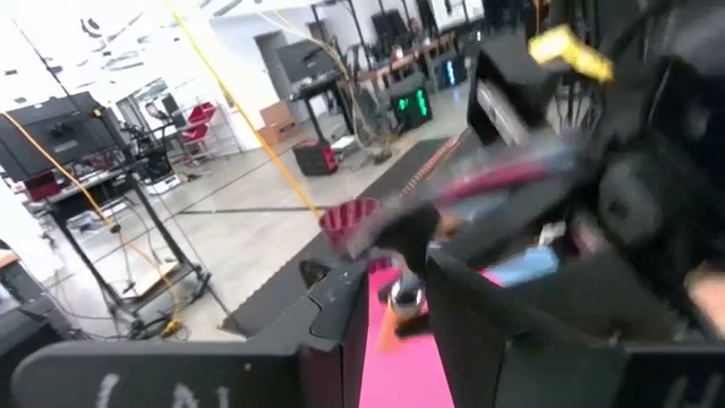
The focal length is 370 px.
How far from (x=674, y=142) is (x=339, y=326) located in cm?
12.4

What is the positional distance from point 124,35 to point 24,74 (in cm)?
219.8

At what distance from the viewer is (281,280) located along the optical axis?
2450 millimetres

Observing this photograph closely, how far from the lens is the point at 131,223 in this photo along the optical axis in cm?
399.3

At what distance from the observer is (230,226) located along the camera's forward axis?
3844 mm

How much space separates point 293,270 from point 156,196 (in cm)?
411.9

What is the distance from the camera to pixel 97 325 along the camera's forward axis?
2.546 m

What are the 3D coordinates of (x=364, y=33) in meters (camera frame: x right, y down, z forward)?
(-0.019, -2.540, 5.340)

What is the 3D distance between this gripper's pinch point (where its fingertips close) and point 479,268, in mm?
45

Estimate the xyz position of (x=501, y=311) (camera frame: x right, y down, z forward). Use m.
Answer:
(0.025, 0.019, 0.067)

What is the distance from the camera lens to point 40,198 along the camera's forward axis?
246.9 cm

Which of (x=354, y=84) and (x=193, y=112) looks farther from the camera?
(x=193, y=112)

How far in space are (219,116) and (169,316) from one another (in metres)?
4.686

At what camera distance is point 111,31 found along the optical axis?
5228 millimetres

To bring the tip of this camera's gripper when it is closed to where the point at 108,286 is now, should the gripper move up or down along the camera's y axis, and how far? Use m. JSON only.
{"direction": "down", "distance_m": 0.538}

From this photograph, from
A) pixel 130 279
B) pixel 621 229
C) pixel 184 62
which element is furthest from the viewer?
pixel 184 62

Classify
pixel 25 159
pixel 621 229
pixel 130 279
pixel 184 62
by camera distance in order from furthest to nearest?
pixel 184 62 > pixel 130 279 > pixel 25 159 > pixel 621 229

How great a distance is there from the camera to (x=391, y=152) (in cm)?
433.0

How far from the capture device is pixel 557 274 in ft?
0.404

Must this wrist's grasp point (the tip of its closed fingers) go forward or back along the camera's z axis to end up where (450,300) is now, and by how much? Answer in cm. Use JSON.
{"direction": "back", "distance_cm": 2.6}

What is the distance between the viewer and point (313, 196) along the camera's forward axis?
12.656 feet

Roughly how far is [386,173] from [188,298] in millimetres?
2073

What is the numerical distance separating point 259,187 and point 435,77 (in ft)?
10.174

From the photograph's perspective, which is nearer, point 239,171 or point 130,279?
point 130,279

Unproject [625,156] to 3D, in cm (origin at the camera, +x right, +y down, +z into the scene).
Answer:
(9.0, -1.8, 12.6)

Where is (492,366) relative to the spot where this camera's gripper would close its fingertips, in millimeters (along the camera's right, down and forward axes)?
(12, 9, -46)

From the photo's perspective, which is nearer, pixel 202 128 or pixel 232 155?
pixel 202 128
